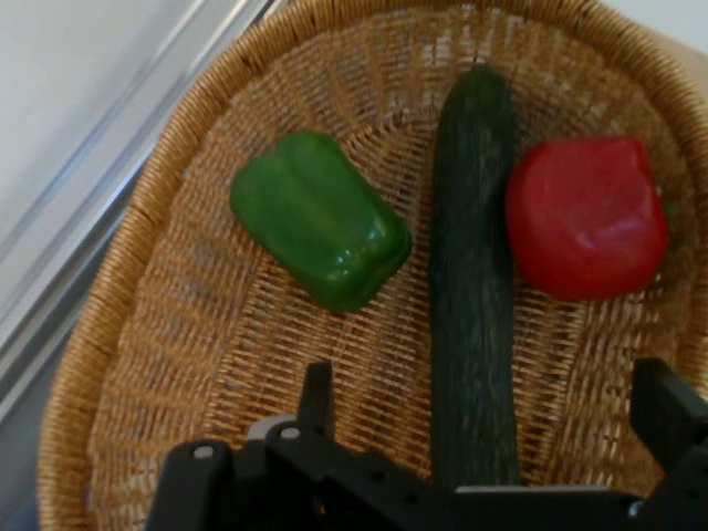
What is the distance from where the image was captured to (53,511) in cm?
27.7

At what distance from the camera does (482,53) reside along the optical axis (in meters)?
0.358

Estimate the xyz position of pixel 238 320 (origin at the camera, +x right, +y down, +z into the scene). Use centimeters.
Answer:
(-6.3, 3.0, 36.0)

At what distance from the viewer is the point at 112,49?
45.8 cm

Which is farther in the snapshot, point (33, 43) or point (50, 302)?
point (33, 43)

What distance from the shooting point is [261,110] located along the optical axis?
0.362 metres

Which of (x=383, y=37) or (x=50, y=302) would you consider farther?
(x=50, y=302)

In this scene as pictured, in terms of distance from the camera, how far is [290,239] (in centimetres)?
30.8

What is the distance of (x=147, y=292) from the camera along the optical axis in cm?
33.2

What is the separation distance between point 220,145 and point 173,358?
0.115m

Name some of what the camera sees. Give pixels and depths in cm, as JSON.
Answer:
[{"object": "cucumber", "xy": [472, 277], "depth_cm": 30.1}, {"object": "red pepper", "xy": [585, 216], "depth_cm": 28.0}, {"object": "green pepper", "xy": [320, 220], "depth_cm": 30.7}, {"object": "wicker basket", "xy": [166, 310], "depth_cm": 34.3}]

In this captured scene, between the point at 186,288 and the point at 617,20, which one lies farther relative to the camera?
the point at 186,288

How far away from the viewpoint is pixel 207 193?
0.356 metres

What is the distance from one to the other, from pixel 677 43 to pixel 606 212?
16.7cm

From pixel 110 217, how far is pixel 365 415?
0.682 ft

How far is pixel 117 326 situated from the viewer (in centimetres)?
31.9

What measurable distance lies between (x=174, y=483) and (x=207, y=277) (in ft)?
0.827

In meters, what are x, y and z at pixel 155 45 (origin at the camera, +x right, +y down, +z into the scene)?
(-0.134, -0.148, 0.455)
